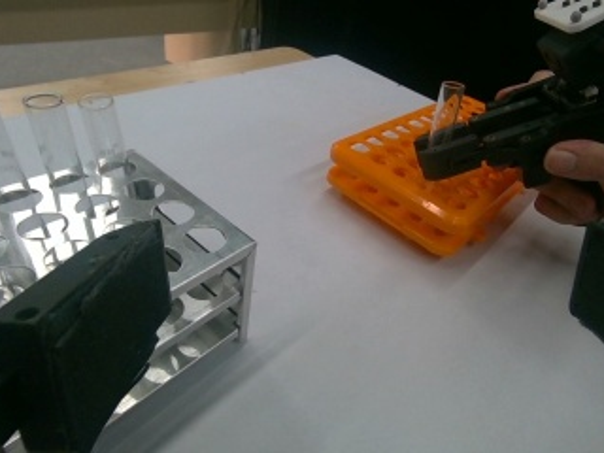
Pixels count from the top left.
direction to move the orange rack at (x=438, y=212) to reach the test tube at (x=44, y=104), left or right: left
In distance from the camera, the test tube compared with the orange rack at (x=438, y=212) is closer.
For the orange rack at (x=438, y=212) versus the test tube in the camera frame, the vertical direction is down.
